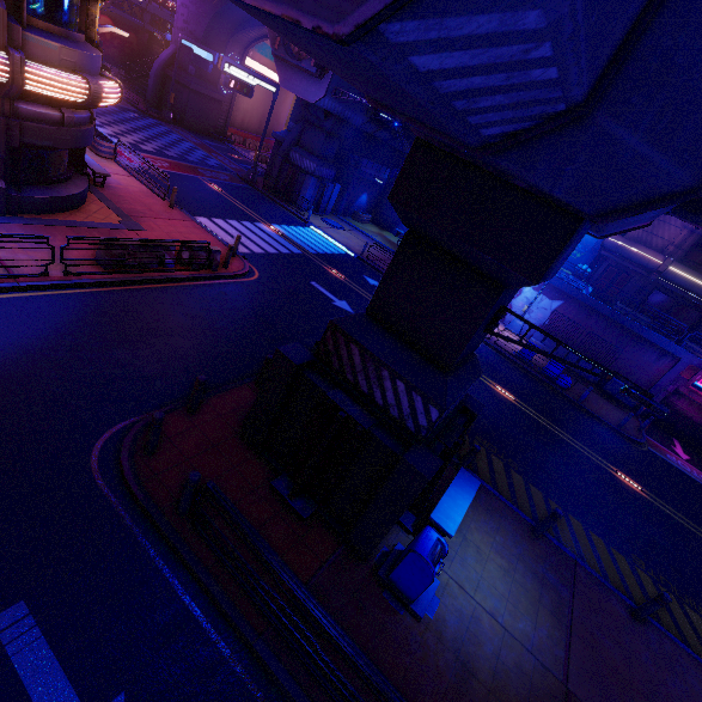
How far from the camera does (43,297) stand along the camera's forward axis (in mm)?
10587

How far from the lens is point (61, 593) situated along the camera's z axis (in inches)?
225

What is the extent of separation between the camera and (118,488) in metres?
7.30

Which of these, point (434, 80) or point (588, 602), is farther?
point (588, 602)

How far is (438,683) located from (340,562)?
2.53 m

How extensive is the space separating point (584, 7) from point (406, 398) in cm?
590

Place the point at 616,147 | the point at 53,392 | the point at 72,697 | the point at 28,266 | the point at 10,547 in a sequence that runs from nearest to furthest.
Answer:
the point at 616,147
the point at 72,697
the point at 10,547
the point at 53,392
the point at 28,266

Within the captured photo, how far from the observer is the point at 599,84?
11.9 feet

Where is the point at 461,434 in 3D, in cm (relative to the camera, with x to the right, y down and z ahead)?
(253, 191, 877)

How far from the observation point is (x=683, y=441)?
24.7 m

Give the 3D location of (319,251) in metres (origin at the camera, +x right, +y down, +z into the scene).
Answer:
(-1.99, -6.42, 24.62)

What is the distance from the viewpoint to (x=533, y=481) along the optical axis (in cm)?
1350

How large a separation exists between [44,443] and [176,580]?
146 inches

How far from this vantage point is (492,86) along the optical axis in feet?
9.76

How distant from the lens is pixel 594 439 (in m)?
18.8

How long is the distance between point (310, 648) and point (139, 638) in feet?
8.29

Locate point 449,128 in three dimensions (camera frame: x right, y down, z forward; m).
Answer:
(0.96, -2.18, 3.72)

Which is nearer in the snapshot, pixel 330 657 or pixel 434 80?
pixel 434 80

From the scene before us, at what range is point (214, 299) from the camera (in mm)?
14311

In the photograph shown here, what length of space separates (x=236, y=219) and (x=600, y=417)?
23748 millimetres

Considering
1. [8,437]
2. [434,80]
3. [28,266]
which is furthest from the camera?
[28,266]

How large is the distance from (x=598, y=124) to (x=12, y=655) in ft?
30.9

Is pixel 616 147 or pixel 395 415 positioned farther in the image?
pixel 395 415
